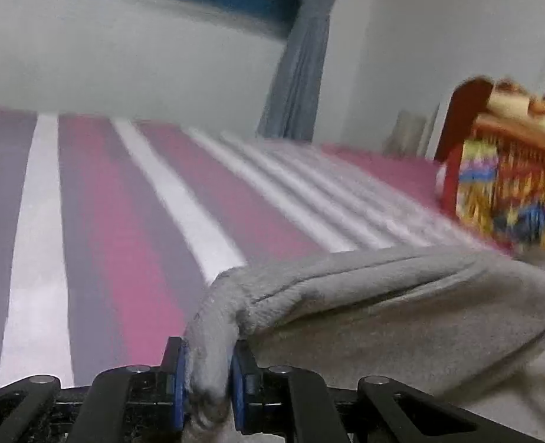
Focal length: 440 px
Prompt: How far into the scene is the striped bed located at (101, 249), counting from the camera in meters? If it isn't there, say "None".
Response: 0.48 m

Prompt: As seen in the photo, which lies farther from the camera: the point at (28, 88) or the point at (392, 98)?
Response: The point at (392, 98)

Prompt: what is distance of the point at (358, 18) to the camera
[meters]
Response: 2.31 m

